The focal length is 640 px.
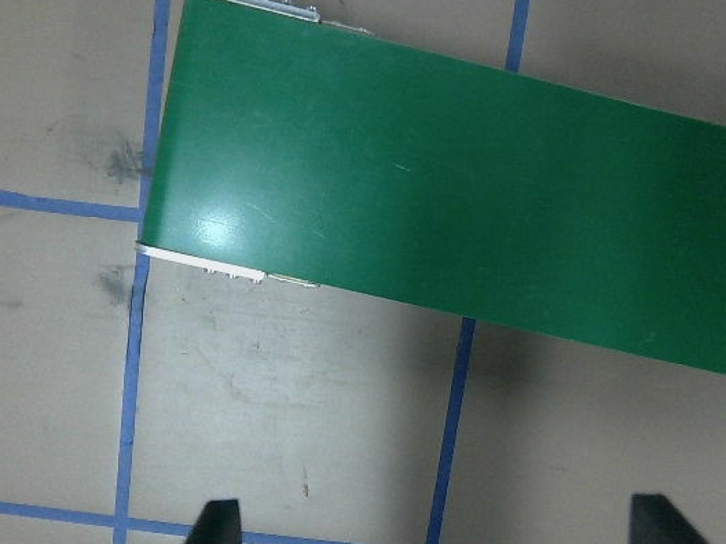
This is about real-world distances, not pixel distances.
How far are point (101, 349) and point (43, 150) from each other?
0.15 m

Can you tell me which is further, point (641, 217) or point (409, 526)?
point (409, 526)

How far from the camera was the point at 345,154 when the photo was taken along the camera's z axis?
15.15 inches

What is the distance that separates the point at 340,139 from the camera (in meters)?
0.38

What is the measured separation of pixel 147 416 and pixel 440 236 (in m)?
0.26

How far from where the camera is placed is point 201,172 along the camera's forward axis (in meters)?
0.39

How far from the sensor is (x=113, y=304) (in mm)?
471

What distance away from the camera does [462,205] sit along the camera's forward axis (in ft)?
1.27

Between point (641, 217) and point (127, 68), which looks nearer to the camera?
point (641, 217)

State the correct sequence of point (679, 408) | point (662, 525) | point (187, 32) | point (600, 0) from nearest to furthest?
point (662, 525) → point (187, 32) → point (600, 0) → point (679, 408)

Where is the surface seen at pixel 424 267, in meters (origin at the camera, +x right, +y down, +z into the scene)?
(0.038, -0.003, 0.392)

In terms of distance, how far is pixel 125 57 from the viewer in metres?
0.45

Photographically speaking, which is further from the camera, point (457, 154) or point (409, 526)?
point (409, 526)

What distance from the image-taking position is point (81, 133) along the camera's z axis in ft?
1.49

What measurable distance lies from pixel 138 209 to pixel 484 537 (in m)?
0.36

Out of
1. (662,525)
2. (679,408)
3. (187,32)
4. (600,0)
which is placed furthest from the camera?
(679,408)

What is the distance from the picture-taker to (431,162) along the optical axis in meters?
0.39

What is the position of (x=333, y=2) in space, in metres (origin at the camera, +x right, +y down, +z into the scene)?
(-0.020, -0.185, 0.439)

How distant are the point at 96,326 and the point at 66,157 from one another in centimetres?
12.3

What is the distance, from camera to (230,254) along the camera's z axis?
1.285ft

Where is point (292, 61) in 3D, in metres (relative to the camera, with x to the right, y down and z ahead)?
(-0.042, -0.125, 0.378)

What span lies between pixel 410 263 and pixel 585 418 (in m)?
0.20

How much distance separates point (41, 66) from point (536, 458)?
45.8 centimetres
